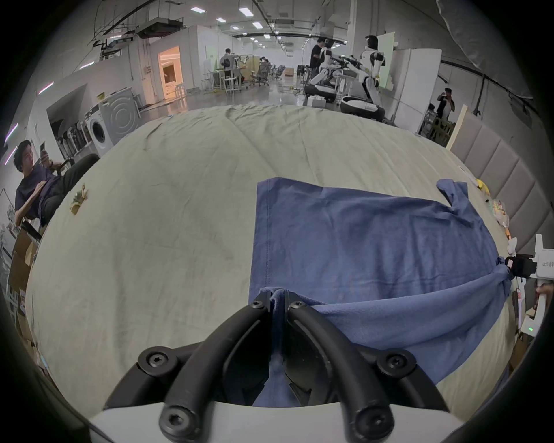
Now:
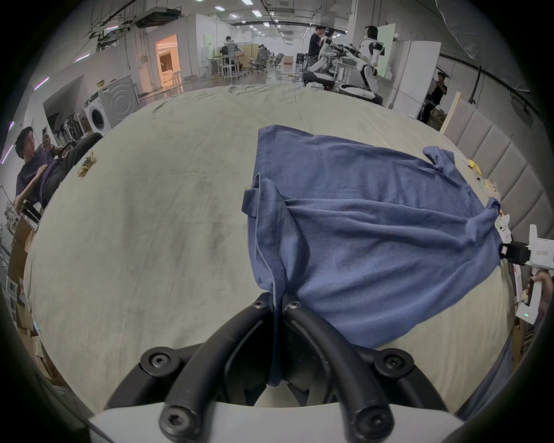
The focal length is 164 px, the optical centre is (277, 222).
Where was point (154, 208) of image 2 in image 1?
[145, 293]
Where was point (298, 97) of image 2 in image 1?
[302, 122]
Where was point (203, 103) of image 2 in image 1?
[198, 132]
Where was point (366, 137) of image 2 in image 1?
[380, 179]
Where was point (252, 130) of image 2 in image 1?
[250, 182]
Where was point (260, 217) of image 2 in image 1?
hidden
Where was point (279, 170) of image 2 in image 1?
[282, 256]
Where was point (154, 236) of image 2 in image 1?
[151, 329]
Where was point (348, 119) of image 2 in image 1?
[358, 153]
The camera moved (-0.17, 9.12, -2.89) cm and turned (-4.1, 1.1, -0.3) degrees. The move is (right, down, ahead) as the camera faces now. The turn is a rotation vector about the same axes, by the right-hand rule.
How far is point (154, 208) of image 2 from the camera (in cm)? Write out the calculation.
In image 1: (145, 293)
Lens distortion: too large to triangulate
Estimated depth ≈ 17.5 cm
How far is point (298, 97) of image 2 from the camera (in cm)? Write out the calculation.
In image 1: (302, 122)
Lens distortion: too large to triangulate
Estimated depth ≈ 46.9 cm
